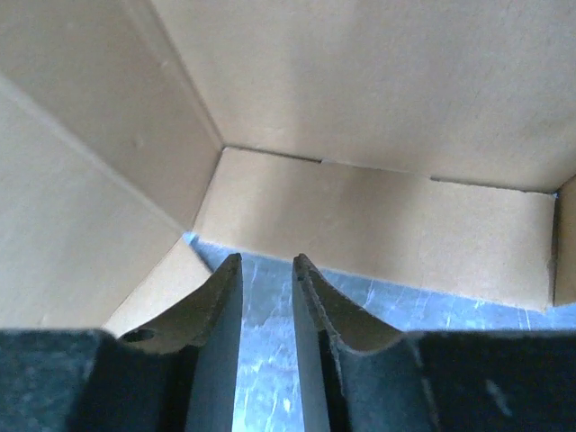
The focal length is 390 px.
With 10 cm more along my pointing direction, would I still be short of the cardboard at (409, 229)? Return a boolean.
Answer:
false
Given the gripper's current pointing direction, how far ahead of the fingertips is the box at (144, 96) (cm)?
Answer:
5.4
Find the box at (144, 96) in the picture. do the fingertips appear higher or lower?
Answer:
lower
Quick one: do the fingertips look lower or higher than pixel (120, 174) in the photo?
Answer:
lower
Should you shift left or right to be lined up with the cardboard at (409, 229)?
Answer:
right
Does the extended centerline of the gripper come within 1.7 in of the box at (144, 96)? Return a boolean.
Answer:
false
